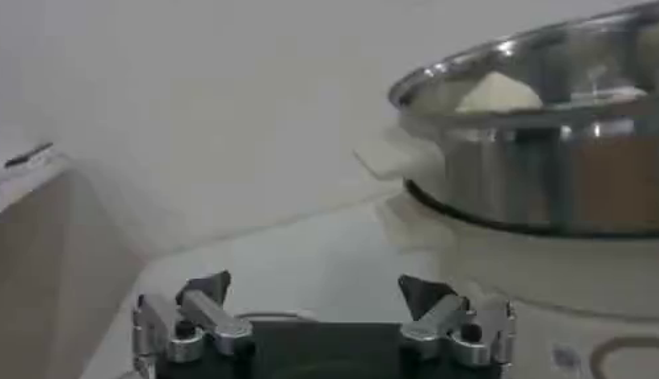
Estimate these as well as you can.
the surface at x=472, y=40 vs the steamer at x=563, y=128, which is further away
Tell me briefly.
Probably the surface at x=472, y=40.
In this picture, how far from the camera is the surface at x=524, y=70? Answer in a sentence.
Its depth is about 442 millimeters.
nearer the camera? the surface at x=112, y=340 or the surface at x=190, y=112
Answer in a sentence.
Pretty sure it's the surface at x=112, y=340.
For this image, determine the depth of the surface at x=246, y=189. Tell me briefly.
Close to 708 millimeters.
